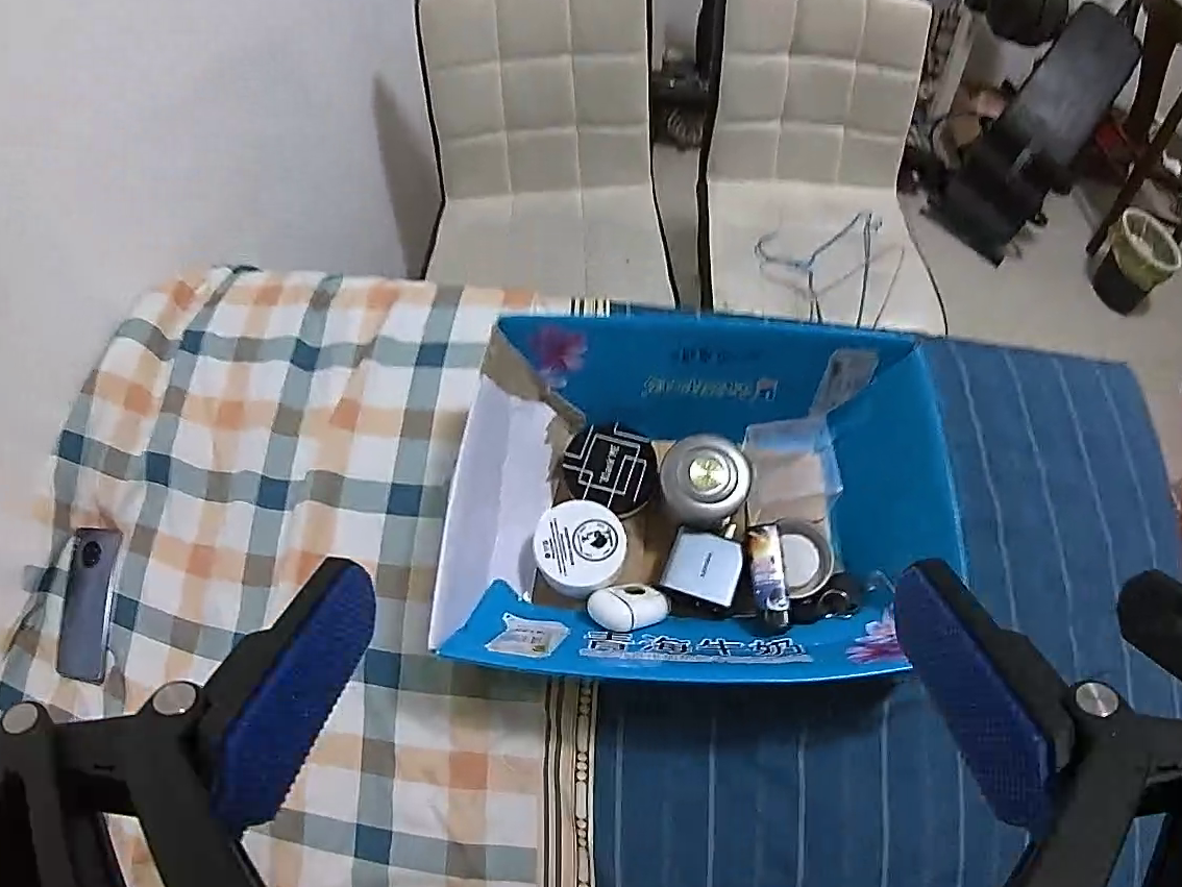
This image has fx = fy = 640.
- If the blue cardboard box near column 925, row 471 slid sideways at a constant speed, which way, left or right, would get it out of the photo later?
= left
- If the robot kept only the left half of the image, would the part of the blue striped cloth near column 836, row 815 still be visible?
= no
